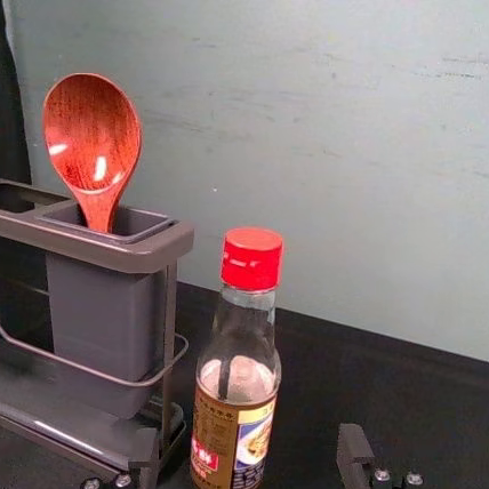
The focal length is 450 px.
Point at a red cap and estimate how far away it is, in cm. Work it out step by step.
Location: (253, 248)
Edges: (223, 256), (279, 261)
Size in pixels = √((279 - 223)² + (261 - 256)²) = 56 px
Real size ≈ 2.7 cm
Depth = focal length · real size / size in pixels = 450 · 2.7 / 56 = 21.7 cm
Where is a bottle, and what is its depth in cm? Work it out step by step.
Location: (239, 368)
Edges: (198, 364), (280, 370)
Size in pixels = √((280 - 198)² + (370 - 364)²) = 82 px
Real size ≈ 4.4 cm
Depth = focal length · real size / size in pixels = 450 · 4.4 / 82 = 24.1 cm
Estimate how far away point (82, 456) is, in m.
0.29
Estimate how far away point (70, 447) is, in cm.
29.8
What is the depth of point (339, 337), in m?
0.46
